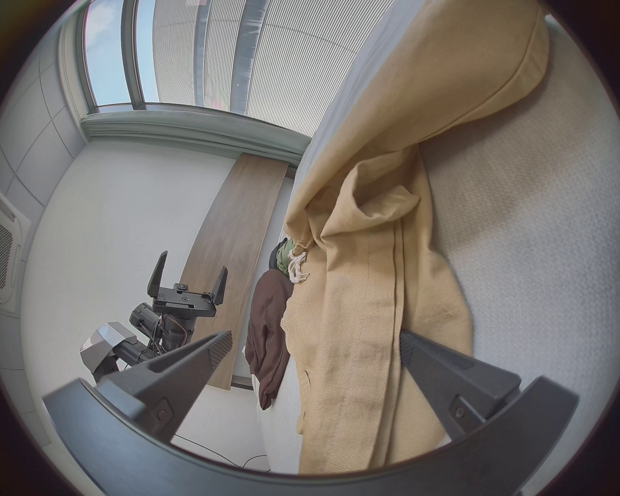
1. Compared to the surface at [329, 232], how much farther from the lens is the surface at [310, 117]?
83.2 centimetres.
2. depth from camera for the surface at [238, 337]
75.0 centimetres.
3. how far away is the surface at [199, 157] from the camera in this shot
111.3 centimetres.
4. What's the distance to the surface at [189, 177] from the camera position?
102.3 centimetres.
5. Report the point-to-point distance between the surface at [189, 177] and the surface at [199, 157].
23.5 centimetres.
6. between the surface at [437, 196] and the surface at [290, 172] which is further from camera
The surface at [290, 172].
